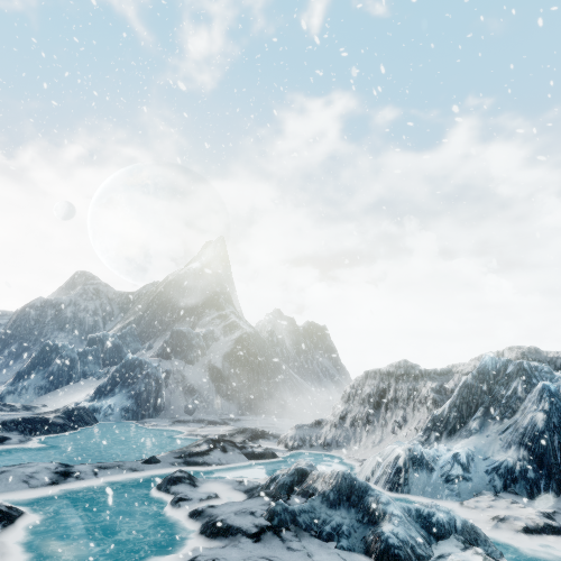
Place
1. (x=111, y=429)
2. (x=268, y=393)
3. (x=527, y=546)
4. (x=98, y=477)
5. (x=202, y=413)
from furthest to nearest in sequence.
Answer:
(x=268, y=393), (x=202, y=413), (x=111, y=429), (x=98, y=477), (x=527, y=546)

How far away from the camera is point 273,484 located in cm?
1007

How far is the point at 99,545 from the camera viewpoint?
7792mm

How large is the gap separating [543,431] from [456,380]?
7.89m

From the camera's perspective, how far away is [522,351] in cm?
2023

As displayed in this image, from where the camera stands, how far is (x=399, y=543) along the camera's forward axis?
7248mm

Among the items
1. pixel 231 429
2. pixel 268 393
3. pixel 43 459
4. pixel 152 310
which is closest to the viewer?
pixel 43 459

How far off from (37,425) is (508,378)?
25.8 m

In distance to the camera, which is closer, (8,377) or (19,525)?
(19,525)

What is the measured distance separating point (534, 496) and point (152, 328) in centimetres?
5439

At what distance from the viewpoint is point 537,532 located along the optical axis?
9.22m

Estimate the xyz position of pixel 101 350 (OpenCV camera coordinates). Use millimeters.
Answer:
(-25715, 10133, 50714)

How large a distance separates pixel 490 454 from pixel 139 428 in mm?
23952

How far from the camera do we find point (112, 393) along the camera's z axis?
34.5 metres

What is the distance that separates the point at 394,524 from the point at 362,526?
69cm

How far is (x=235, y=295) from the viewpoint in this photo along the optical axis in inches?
2889

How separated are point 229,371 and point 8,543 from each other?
36744mm

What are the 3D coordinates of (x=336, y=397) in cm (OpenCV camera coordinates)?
(1069, 2335, 7323)

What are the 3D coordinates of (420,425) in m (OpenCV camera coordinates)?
(7.25, 7.66, 19.71)

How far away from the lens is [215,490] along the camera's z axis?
11.4 m

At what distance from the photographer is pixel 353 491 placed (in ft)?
28.8

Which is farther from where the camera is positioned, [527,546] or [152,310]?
[152,310]

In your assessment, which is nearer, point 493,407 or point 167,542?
point 167,542
